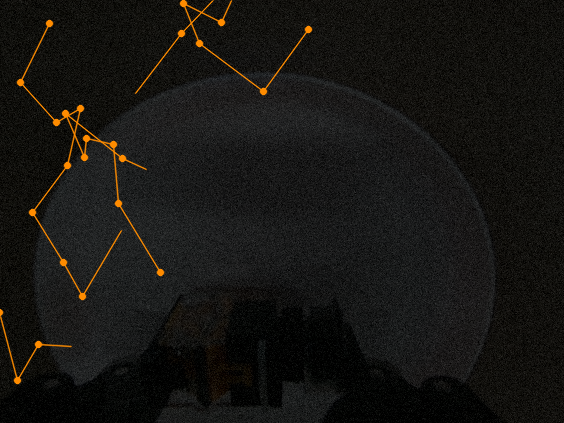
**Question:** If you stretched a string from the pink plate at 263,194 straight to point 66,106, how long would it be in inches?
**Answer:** 3.2in.

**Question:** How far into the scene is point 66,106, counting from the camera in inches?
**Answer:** 5.1in.

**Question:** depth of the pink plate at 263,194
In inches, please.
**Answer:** 5.4in.

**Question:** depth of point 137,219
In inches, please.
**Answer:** 5.4in.

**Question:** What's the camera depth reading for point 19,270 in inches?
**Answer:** 5.7in.

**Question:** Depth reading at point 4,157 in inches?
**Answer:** 5.2in.

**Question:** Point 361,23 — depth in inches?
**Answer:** 4.8in.

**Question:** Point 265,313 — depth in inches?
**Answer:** 5.0in.

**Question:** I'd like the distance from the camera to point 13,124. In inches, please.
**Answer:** 5.1in.

